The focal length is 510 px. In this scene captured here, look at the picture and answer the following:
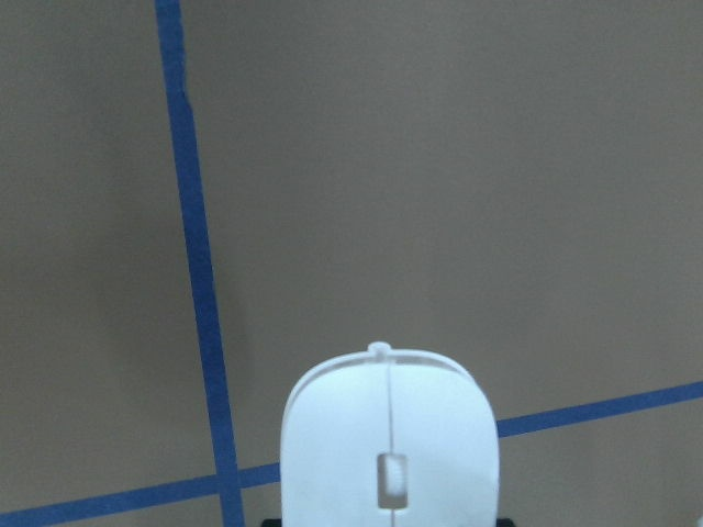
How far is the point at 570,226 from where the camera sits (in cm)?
26.5

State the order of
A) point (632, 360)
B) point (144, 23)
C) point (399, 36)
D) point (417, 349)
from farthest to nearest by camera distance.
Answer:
point (632, 360) → point (417, 349) → point (399, 36) → point (144, 23)

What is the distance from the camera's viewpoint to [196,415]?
236 mm

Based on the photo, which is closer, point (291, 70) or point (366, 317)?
point (291, 70)

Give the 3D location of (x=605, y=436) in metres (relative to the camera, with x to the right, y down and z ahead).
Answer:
(0.142, 0.095, 0.284)

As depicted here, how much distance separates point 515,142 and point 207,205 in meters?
0.15

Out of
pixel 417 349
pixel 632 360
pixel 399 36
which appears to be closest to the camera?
pixel 399 36

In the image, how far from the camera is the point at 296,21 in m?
0.22

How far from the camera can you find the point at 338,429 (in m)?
0.16

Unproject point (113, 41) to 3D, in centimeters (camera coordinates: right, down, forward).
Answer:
(-9.7, -9.2, 20.8)

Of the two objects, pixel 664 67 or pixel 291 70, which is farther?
pixel 664 67

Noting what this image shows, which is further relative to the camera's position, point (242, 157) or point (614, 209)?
point (614, 209)

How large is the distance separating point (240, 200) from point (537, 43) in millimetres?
162

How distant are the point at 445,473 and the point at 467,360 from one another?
0.09 metres

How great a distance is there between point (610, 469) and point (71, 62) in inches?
13.24

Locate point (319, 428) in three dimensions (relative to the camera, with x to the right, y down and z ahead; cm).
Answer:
(-1.0, 5.2, 16.2)

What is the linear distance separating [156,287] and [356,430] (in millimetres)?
117

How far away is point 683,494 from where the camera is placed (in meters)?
0.30

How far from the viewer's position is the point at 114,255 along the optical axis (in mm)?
219

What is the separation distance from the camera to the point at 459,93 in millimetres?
243

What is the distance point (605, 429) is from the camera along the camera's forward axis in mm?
283

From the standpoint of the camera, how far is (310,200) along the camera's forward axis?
23.4 cm

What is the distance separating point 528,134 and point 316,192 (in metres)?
0.11
